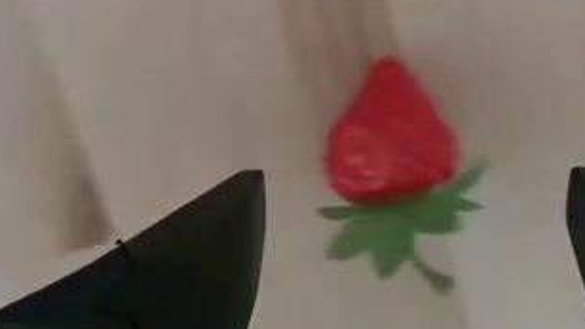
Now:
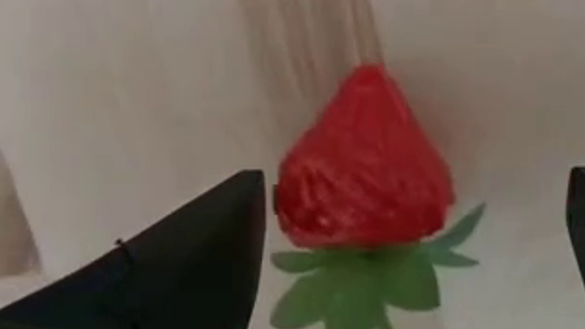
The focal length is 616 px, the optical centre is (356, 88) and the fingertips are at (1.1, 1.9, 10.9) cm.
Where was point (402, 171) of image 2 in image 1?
[425, 133]
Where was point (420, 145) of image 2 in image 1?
[433, 116]
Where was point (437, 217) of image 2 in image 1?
[449, 170]
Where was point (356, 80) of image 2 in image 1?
[380, 68]
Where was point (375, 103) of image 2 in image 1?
[398, 84]
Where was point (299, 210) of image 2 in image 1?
[347, 166]
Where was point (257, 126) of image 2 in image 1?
[299, 108]
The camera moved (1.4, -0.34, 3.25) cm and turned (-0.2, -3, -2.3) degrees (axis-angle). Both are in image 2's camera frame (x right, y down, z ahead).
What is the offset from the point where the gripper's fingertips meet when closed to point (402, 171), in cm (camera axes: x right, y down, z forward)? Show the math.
Match in image 1: (425, 133)
Lens distortion: small
With the camera's turn undone = (425, 133) rotated by (0.2, 3, 2.3) degrees = (456, 135)
Disparity in x = 456 - 402 = 54 px
Pixels from centre = 456 - 356 = 100 px
Depth = (focal length * move right - pixels from centre * move ahead) / disparity = (616 * 1.4 - 100 * 3.25) / 54 = (862.4 - 325) / 54 = 537.4 / 54 = 10.0 cm
Right of the camera = (x - centre x) * depth / focal length = (402 - 356) * 10.0 / 616 = 0.7 cm
Down from the camera = (y - centre y) * depth / focal length = (171 - 88) * 10.0 / 616 = 1.3 cm
Offset = (right, down, depth) - fingertips = (0.7, 1.3, 10.0) - (1.1, 1.9, 10.9) = (-0.4, -0.6, -0.9) cm
Between the fingers? yes
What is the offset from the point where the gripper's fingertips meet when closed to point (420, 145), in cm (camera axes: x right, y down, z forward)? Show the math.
Match in image 1: (433, 116)
Lens distortion: small
With the camera's turn undone = (433, 116) rotated by (0.2, 3, 2.3) degrees = (465, 118)
Disparity in x = 465 - 420 = 45 px
Pixels from centre = 465 - 356 = 109 px
Depth = (focal length * move right - pixels from centre * move ahead) / disparity = (616 * 1.4 - 109 * 3.25) / 45 = (862.4 - 354.25) / 45 = 508.15 / 45 = 11.3 cm
Right of the camera = (x - centre x) * depth / focal length = (420 - 356) * 11.3 / 616 = 1.2 cm
Down from the camera = (y - centre y) * depth / focal length = (145 - 88) * 11.3 / 616 = 1.0 cm
Offset = (right, down, depth) - fingertips = (1.2, 1.0, 11.3) - (1.1, 1.9, 10.9) = (0.1, -0.9, 0.4) cm
Between the fingers? maybe
